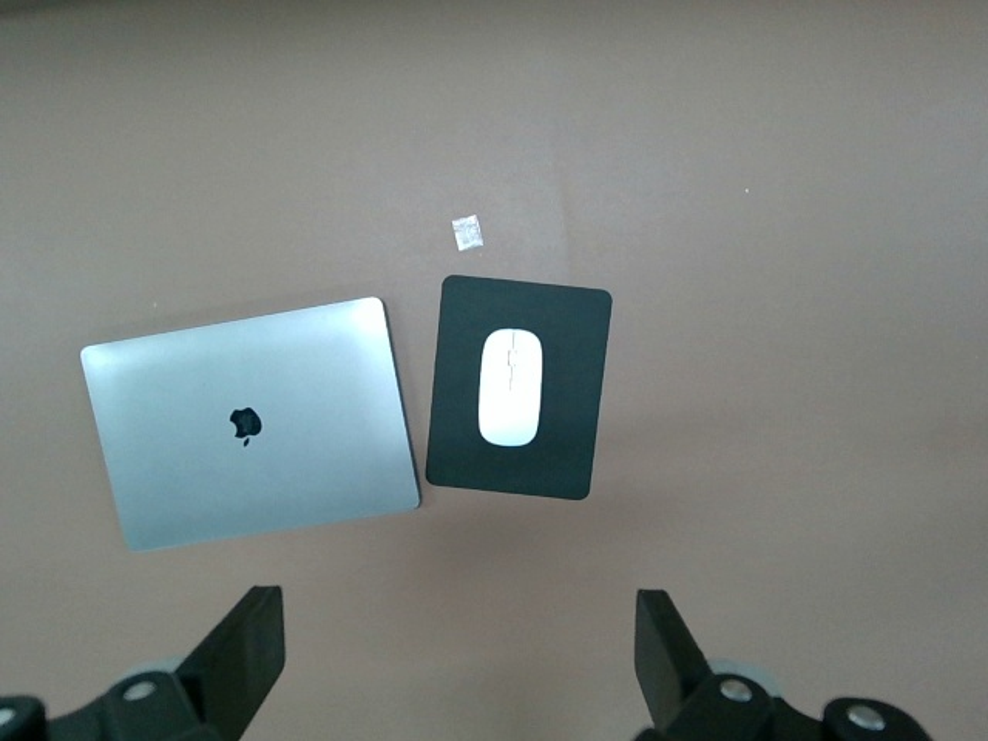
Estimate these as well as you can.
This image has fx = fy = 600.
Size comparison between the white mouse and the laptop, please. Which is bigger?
The laptop

